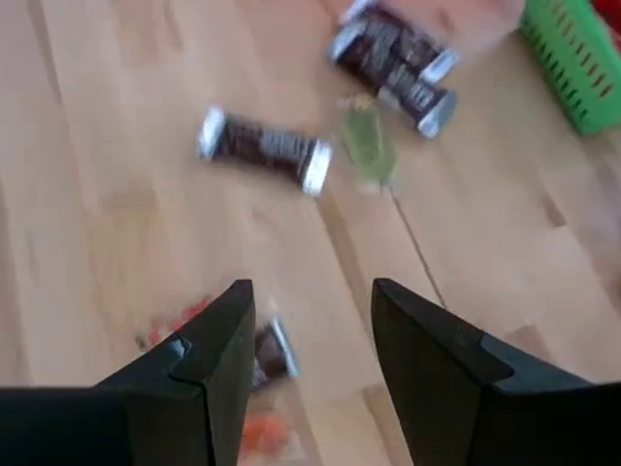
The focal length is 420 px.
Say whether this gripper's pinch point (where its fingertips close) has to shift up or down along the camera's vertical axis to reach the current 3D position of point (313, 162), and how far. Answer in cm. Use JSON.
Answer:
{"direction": "up", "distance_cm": 5.9}

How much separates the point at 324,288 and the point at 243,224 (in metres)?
0.059

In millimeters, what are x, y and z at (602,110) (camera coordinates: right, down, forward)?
(157, -66, 235)

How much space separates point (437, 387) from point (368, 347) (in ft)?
0.510

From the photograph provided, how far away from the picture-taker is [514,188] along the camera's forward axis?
25.4 cm

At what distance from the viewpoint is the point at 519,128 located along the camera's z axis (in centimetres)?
26.5

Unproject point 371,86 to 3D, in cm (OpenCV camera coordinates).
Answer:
(3.7, -9.1, 26.2)

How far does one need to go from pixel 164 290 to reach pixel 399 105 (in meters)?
0.175

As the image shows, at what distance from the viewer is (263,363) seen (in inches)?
8.41

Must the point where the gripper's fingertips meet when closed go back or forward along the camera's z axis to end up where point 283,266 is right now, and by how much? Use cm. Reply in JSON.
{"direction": "forward", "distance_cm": 12.7}

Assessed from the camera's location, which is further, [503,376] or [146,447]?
[503,376]

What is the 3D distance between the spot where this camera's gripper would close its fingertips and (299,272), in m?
0.127

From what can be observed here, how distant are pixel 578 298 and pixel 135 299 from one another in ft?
0.798

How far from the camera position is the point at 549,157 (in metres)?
0.261

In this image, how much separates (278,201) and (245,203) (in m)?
0.020

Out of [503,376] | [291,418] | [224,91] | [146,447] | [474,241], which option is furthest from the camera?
[224,91]

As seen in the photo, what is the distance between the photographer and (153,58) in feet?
0.896

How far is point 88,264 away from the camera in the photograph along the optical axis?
0.234 meters

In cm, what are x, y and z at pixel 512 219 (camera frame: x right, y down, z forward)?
(11.6, -0.8, 24.9)

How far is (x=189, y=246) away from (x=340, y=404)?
119mm

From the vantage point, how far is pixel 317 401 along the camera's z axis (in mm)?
218

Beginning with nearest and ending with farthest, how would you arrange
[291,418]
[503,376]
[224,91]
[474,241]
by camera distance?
[503,376], [291,418], [474,241], [224,91]

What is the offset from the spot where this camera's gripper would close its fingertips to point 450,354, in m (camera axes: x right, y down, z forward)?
(0.019, 0.002, -0.040)

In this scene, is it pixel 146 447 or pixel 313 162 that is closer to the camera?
pixel 146 447

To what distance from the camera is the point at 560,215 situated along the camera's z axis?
25.0cm

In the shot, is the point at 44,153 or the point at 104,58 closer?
the point at 44,153

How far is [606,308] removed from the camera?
236 mm
